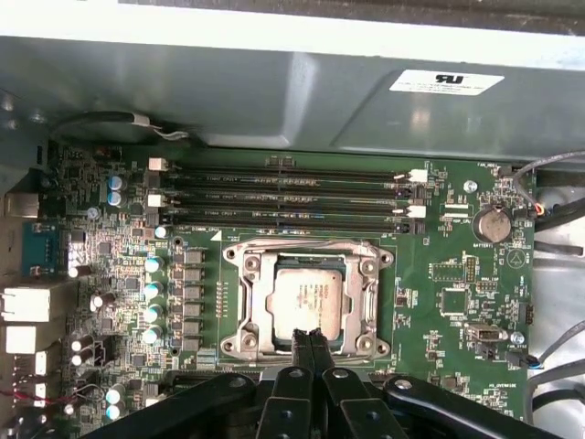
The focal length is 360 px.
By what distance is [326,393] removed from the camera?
0.340 feet

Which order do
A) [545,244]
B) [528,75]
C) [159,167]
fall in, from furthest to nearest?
[545,244]
[159,167]
[528,75]

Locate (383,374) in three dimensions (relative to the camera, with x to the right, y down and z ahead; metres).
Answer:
(0.058, 0.093, 0.226)

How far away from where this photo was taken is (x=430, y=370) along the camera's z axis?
0.751 feet

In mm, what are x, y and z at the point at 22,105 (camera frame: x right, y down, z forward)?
(-113, -51, 150)

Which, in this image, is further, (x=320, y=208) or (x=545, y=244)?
(x=545, y=244)

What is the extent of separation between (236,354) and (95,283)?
0.095m

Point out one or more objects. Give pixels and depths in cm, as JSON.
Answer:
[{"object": "motherboard", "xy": [448, 275], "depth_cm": 22.8}, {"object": "cpu", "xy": [310, 294], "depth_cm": 21.6}]

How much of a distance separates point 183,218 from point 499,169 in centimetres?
20.0

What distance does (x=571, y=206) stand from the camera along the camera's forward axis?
242mm

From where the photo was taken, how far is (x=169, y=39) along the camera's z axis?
6.9 cm

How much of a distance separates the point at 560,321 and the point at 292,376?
23.5 centimetres

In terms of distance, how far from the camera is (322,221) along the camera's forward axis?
0.222 metres

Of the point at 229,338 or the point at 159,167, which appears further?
the point at 229,338

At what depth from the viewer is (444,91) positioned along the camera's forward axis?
4.71 inches

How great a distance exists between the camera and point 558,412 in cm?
24.7

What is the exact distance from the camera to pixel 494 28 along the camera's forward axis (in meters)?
0.073

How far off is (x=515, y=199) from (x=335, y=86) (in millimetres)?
174
